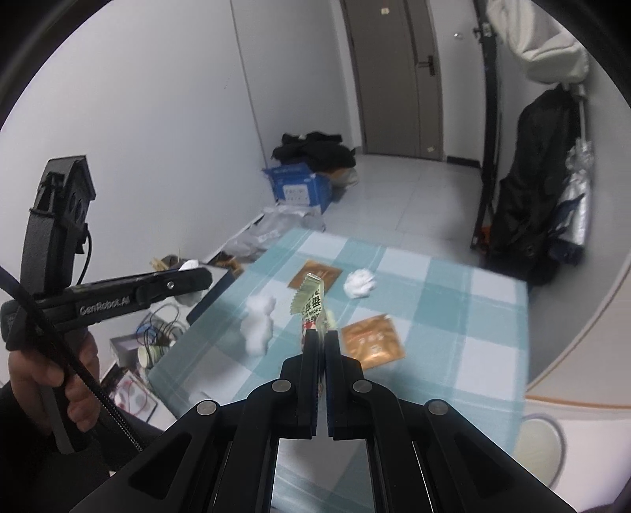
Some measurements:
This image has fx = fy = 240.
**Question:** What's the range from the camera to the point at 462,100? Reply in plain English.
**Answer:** Around 1.47 m.

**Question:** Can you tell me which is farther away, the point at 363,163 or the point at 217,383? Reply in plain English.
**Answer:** Looks like the point at 363,163.

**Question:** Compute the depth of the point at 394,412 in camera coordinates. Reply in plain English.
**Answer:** It's roughly 0.06 m from the lens.

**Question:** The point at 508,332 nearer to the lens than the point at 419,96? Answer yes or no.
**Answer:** yes

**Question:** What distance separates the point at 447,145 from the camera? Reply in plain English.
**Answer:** Approximately 1.85 m.

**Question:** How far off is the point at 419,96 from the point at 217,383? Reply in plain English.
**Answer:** Around 2.48 m, point to point.

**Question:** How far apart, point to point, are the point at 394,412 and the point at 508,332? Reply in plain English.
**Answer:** Around 0.27 m, point to point.

